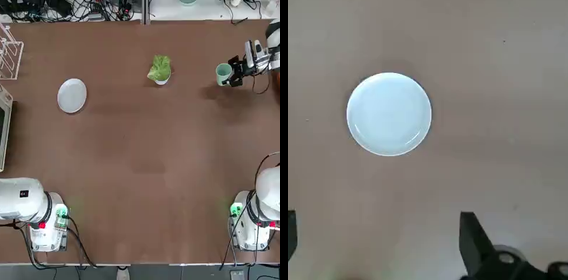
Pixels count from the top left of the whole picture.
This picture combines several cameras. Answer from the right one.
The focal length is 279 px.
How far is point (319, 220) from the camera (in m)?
0.685
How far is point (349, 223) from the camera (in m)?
0.688
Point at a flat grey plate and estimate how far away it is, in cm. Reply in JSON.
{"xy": [390, 114], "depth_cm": 61.8}
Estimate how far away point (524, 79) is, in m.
0.614
